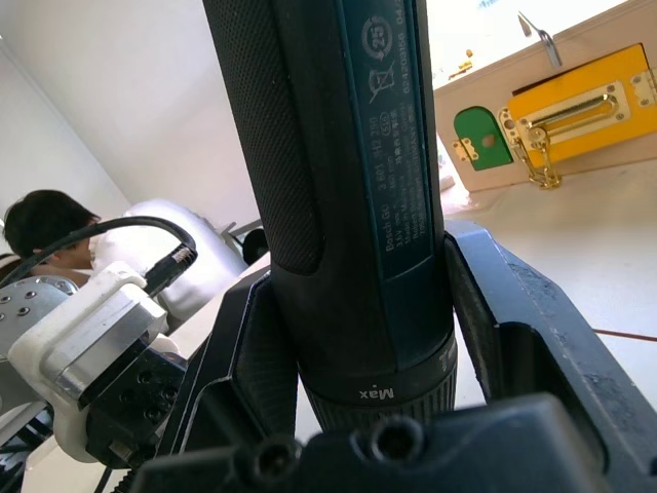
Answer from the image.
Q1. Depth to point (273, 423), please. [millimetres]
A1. Approximately 69 millimetres.

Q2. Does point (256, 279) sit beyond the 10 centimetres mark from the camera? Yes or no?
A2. No.

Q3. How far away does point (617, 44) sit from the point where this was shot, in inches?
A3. Close to 12.4 inches.

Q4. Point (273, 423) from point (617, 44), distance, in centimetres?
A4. My estimate is 39.1 centimetres.

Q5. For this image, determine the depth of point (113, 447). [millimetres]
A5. It's about 174 millimetres away.

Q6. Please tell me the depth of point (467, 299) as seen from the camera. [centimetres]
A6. Point (467, 299) sits about 6.6 centimetres away.

